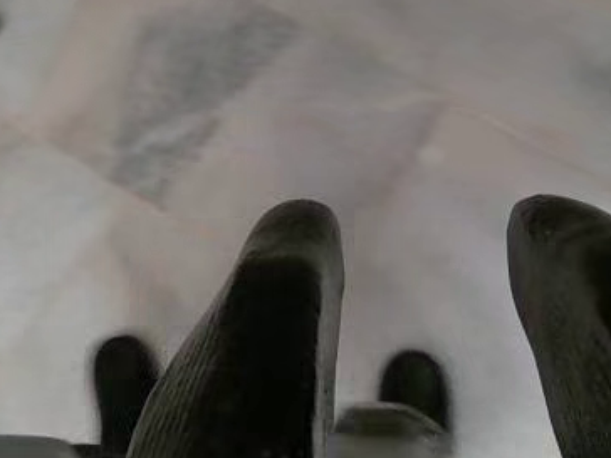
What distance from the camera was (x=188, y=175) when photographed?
0.742m

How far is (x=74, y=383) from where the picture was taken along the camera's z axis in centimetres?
75.2

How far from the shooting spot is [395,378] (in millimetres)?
654

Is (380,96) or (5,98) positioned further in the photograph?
(5,98)

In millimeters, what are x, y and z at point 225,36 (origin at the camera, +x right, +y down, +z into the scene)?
(-89, -216, 755)

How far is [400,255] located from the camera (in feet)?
2.199

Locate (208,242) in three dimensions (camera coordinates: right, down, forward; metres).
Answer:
(-0.100, 0.013, 0.726)

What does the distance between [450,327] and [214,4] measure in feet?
1.456

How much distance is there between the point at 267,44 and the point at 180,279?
10.62 inches

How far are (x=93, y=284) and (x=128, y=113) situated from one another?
0.193 meters

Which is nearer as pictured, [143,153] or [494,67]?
[494,67]

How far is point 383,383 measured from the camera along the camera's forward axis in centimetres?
65.6

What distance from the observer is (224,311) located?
0.066 m

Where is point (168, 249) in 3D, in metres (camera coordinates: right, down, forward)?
(-0.144, 0.020, 0.738)

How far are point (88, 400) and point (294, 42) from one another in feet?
1.441

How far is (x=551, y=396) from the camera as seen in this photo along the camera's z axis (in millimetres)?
84

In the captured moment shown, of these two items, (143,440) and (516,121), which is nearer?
(143,440)

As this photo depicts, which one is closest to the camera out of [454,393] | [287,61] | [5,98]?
[454,393]

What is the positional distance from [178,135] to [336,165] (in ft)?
0.599

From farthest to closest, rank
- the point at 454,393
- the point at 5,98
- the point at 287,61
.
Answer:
the point at 5,98, the point at 287,61, the point at 454,393

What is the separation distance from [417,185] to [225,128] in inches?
8.56

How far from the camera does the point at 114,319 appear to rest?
0.747 m

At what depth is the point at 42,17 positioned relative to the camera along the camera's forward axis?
2.752ft
